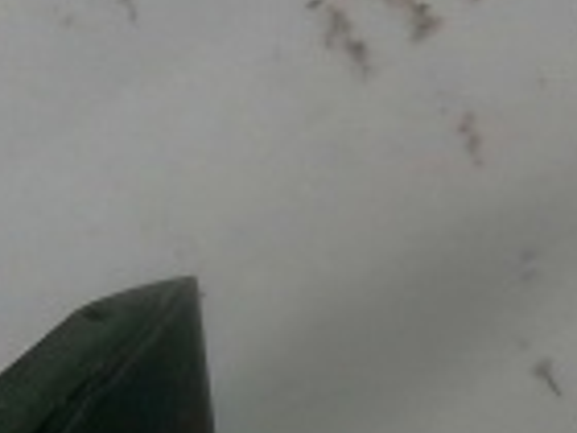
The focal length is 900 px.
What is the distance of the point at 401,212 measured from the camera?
0.505 feet

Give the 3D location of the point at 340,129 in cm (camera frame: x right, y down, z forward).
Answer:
(0.9, -1.4, 15.3)

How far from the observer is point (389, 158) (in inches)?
6.02

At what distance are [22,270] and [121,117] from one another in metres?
0.031

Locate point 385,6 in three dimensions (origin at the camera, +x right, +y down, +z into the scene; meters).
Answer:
(0.016, -0.035, 0.150)

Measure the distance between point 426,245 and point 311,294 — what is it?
0.85 inches

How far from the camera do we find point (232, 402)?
0.528 feet

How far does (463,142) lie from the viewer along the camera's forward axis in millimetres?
151

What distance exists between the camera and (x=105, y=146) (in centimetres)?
15.8

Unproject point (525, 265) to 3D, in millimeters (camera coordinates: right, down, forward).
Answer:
(41, 9, 152)

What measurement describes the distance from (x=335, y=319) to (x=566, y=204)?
4.5cm

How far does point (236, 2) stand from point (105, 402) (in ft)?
0.297

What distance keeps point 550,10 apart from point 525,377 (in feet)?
0.211

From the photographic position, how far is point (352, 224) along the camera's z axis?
0.155m

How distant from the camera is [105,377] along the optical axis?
79 millimetres

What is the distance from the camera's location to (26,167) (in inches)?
6.29

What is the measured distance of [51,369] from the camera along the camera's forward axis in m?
0.082

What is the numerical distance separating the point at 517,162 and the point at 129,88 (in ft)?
0.214
